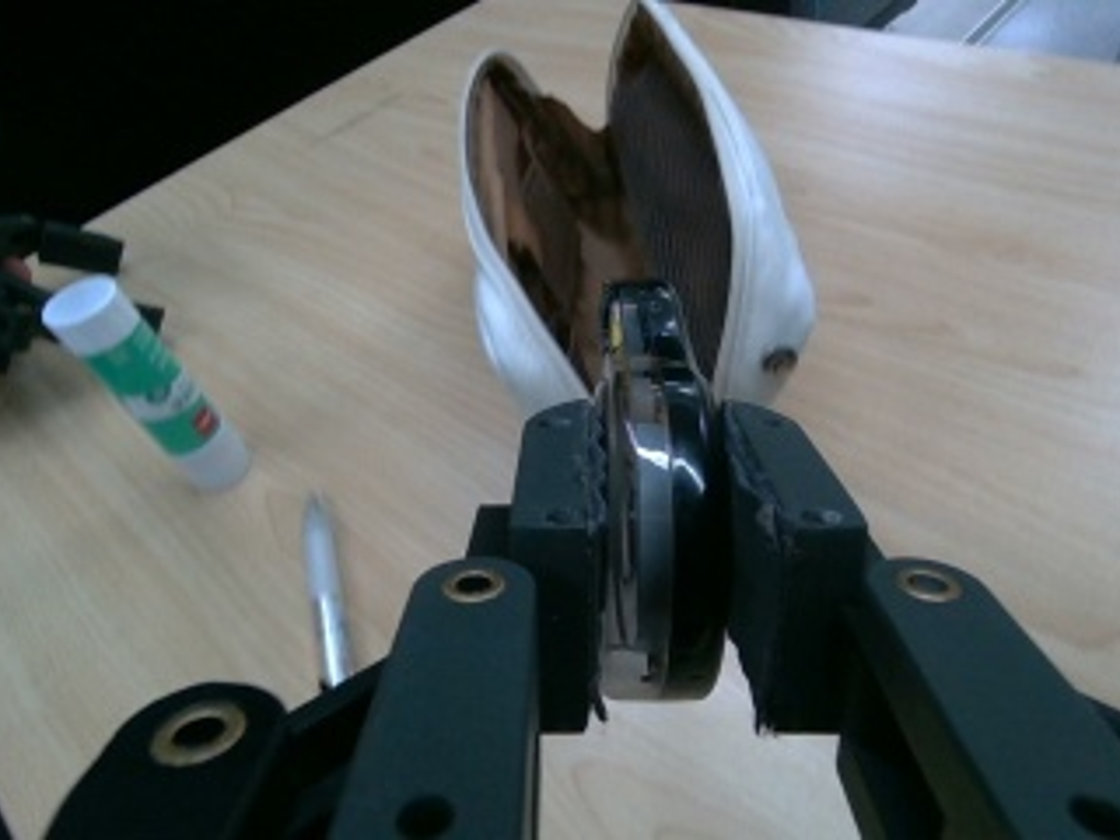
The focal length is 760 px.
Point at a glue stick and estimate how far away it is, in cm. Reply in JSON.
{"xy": [92, 320], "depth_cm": 25.4}
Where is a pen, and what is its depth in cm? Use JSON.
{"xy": [320, 544], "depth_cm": 28.0}
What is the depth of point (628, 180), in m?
0.311
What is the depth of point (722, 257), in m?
0.212
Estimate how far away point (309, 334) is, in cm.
38.3
